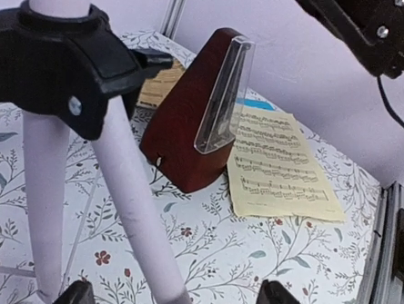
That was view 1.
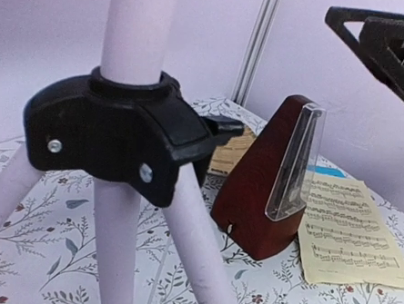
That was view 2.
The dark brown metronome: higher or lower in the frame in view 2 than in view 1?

Lower

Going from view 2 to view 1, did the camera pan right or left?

Right

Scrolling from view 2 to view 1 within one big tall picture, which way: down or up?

Down

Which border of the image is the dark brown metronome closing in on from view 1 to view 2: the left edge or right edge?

Right edge

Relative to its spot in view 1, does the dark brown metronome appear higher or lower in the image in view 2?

Lower

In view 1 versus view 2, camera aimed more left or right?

Right

